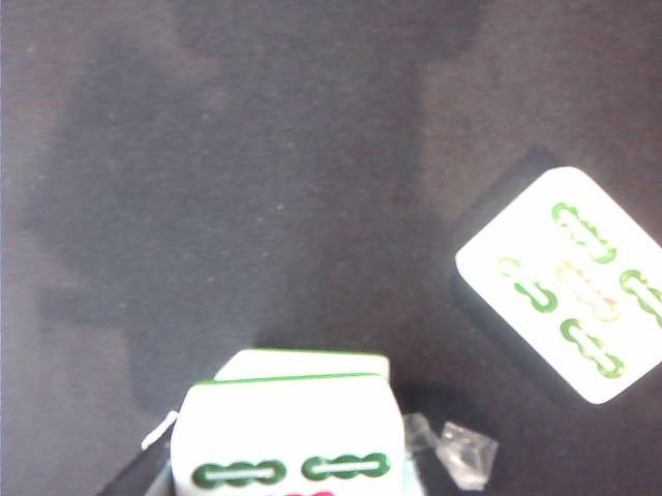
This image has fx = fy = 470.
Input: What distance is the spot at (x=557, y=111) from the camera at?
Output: Around 4.6 inches.
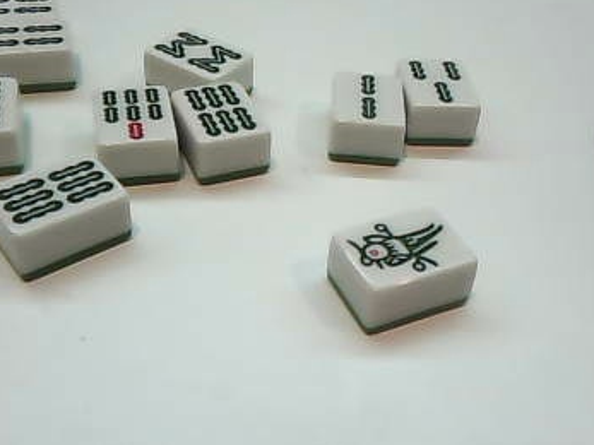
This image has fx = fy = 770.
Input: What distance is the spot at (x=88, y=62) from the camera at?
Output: Around 15.7 inches.
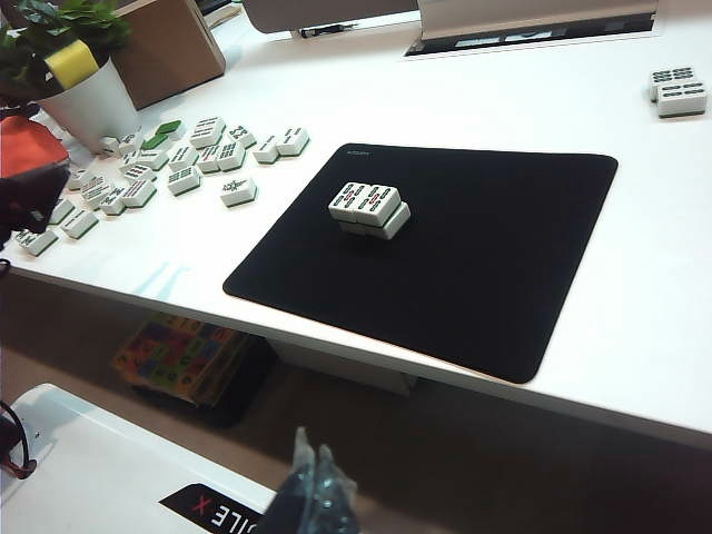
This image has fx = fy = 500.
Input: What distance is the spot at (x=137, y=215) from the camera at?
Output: Around 30.5 inches.
